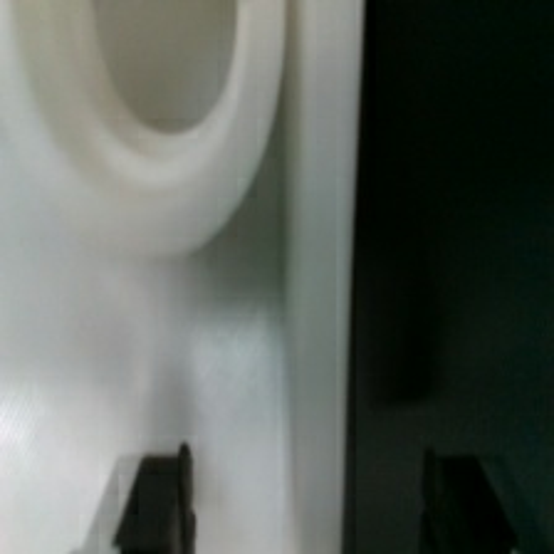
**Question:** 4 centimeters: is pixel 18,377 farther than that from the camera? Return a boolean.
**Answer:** True

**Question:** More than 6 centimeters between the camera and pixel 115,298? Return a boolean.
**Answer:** True

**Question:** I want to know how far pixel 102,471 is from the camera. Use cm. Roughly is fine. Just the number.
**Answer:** 9

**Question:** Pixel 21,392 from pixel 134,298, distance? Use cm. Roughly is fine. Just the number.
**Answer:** 3

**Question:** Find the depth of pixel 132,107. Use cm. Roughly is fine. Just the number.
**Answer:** 8

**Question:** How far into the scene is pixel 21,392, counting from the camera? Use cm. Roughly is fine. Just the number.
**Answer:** 8

